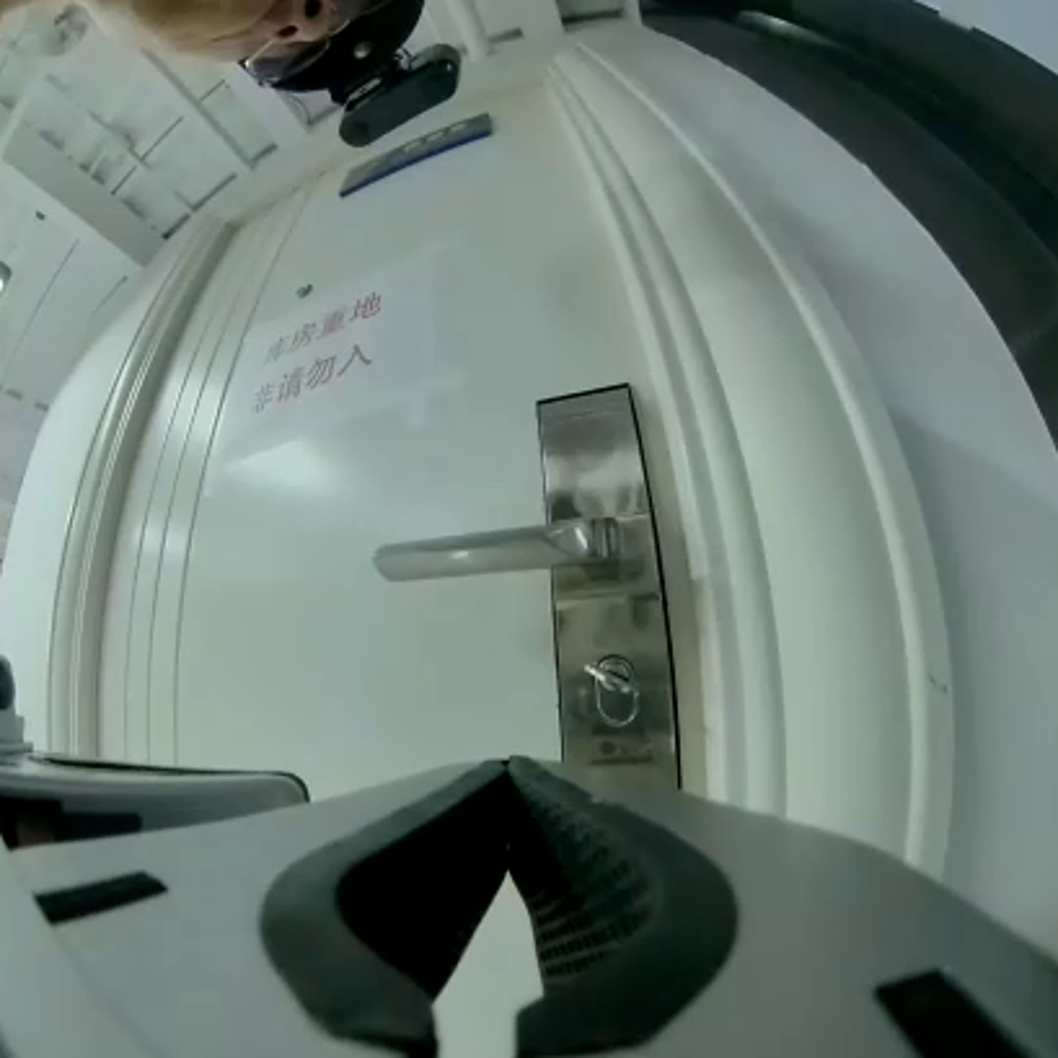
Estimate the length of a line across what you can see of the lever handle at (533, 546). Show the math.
Physical size: about 13.3 cm
Opposite edges: (373, 561), (620, 538)
Apparent size = sqrt((620 - 373)^2 + (561 - 538)^2) = 248 px
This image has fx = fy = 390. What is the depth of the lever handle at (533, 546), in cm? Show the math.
Distance = focal length * physical size / apparent size = 390 * 13.3 / 248 = 20.9 cm
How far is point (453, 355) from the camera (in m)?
0.323
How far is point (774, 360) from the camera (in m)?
0.187
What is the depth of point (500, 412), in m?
0.293
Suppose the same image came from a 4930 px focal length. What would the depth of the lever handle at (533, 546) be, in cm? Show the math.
Distance = focal length * physical size / apparent size = 4930 * 13.3 / 248 = 264.4 cm
